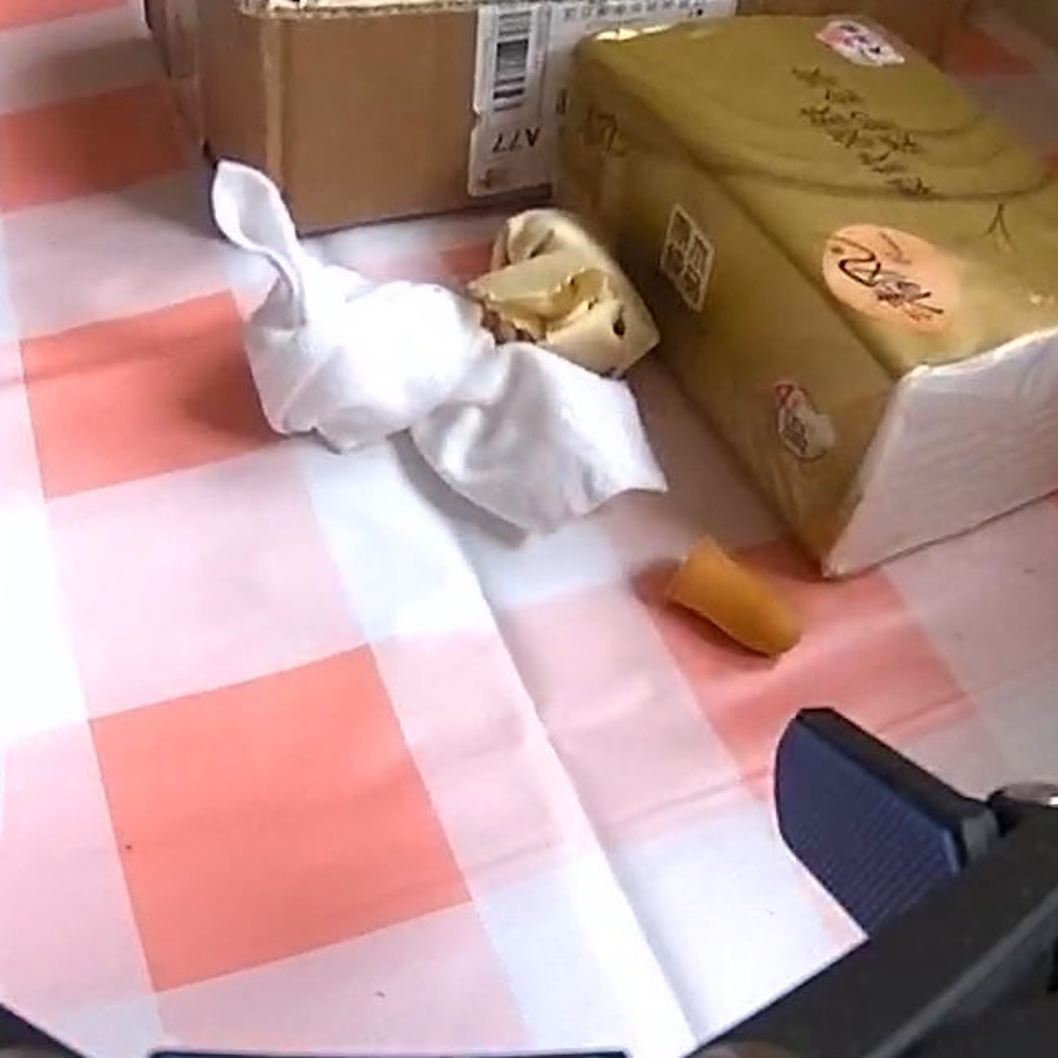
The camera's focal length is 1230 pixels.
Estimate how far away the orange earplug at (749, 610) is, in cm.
24.8
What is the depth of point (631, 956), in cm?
19.0
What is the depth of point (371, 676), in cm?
23.1
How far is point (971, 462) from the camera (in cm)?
23.5
